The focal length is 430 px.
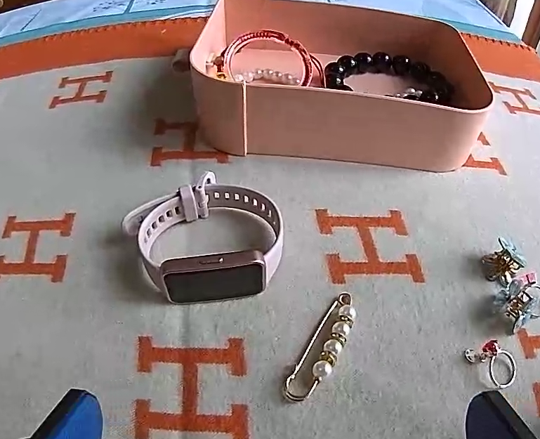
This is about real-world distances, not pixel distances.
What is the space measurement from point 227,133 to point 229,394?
13.9 cm

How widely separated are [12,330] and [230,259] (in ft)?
0.363

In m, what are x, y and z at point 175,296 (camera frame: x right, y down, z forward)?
(-0.041, 0.032, 0.179)

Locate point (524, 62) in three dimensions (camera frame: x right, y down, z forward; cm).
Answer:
(24.9, -16.5, 35.8)

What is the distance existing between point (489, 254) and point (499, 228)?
22mm

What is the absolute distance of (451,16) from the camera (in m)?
0.417

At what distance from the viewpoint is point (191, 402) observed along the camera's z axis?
15.6 centimetres

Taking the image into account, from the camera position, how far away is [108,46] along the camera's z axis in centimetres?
34.1

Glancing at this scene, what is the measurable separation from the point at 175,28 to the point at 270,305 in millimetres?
286

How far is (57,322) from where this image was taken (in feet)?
0.579

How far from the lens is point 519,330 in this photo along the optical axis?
177 mm

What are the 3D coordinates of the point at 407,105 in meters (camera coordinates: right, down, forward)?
(0.070, -0.060, 0.209)

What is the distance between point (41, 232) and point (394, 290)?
182 millimetres

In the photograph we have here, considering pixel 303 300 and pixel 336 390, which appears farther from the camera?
pixel 303 300

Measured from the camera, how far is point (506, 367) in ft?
0.540

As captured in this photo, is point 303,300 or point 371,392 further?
point 303,300

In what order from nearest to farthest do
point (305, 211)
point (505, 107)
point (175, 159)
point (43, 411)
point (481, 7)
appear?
1. point (43, 411)
2. point (305, 211)
3. point (175, 159)
4. point (505, 107)
5. point (481, 7)

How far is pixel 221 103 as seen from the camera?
0.726ft

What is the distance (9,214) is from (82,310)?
0.287ft

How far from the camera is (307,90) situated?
0.689 feet

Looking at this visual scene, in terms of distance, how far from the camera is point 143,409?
153 mm

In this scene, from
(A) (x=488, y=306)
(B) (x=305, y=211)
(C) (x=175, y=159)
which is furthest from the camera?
(C) (x=175, y=159)
